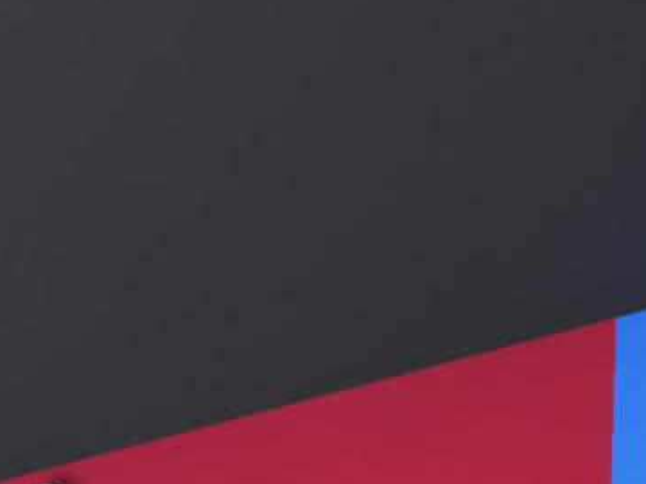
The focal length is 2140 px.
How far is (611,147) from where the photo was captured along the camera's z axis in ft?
2.24

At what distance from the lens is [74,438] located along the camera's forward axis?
0.63m

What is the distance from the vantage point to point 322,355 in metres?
0.66

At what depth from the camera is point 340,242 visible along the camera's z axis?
0.65 metres

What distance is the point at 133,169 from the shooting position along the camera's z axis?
599mm

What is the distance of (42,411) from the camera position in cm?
61.9

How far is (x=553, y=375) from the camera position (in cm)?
68.3
